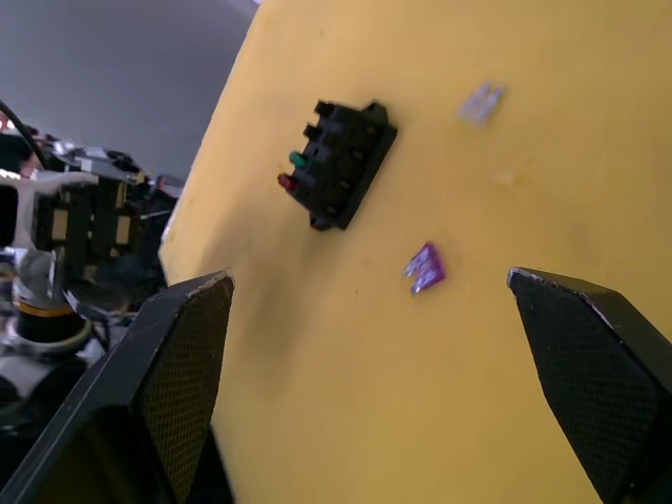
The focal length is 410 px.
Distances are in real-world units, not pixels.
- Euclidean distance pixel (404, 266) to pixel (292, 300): 9 cm.
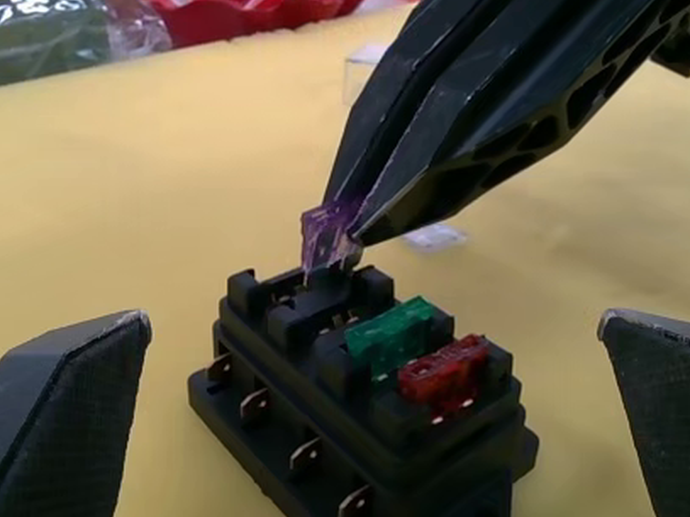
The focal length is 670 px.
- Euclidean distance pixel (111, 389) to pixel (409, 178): 6 cm.
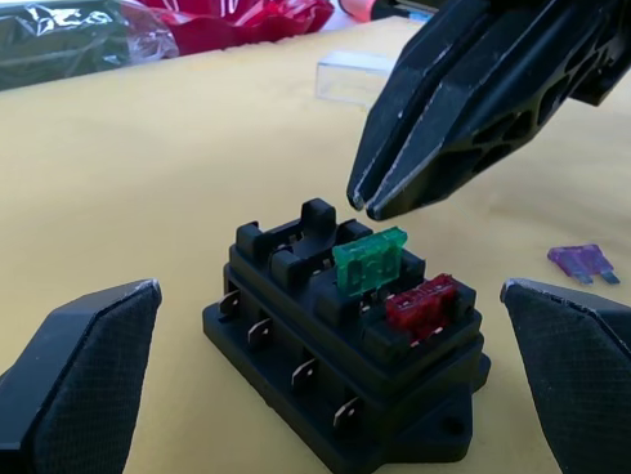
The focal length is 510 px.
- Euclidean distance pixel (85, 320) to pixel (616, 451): 8 cm.
